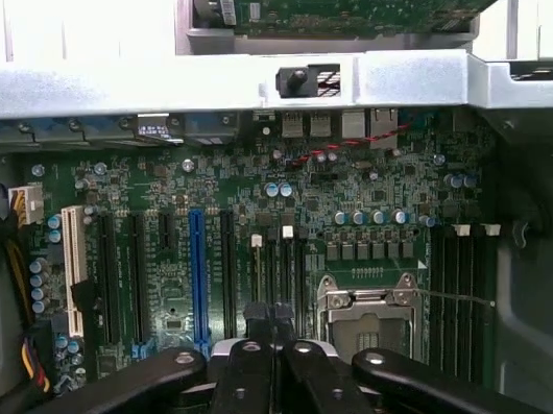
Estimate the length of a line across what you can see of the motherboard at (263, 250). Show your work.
Physical size ~ 30.9 cm
Edge pixels: (32, 256), (478, 245)
Size in pixels = sqrt((478 - 32)**2 + (256 - 245)**2) = 446 px
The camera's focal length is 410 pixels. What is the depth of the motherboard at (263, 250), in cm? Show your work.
Depth = focal length * physical size / size in pixels = 410 * 30.9 / 446 = 28.4 cm
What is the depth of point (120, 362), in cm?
28.8
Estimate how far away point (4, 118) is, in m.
0.127
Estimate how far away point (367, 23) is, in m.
0.244
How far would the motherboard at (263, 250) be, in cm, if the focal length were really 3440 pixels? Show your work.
Depth = focal length * physical size / size in pixels = 3440 * 30.9 / 446 = 238.3 cm
